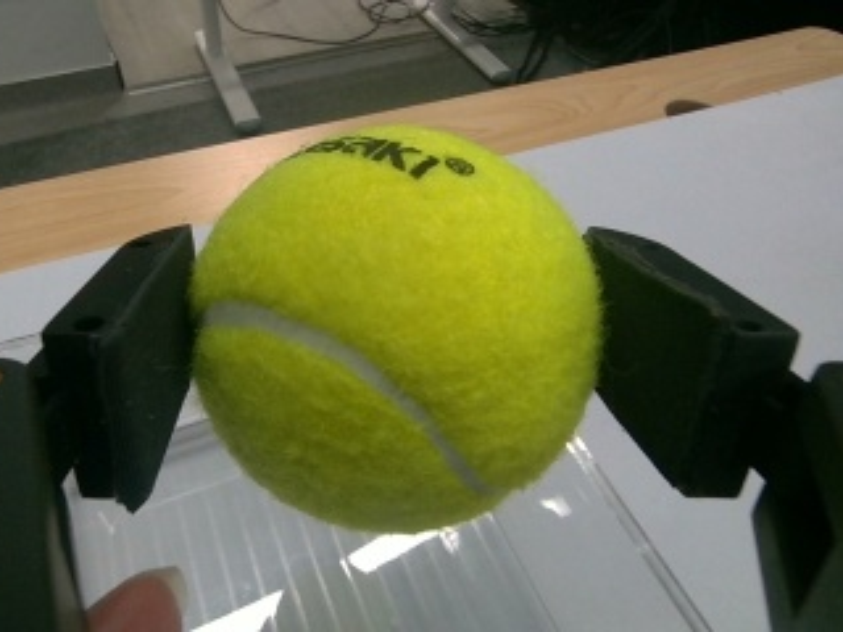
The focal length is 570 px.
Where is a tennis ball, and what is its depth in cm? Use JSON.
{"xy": [393, 283], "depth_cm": 7.7}
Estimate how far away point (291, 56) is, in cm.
175.5
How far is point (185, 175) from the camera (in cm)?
37.6
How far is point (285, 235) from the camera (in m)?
0.084
